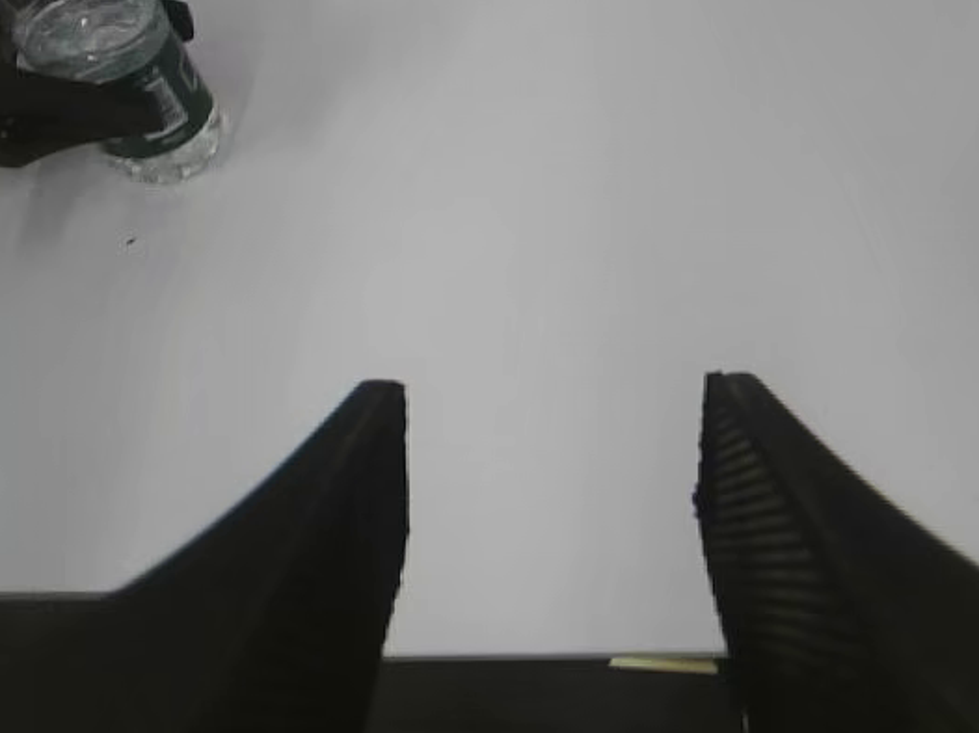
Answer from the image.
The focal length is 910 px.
If this image were displayed normally, would the bottle at pixel <84, 21> show up on the right or left half?
left
If the gripper slid straight sideways into the bottle at pixel <84, 21>, which side of the bottle at pixel <84, 21>, as the camera sees it, would take the hit, left or right?
right
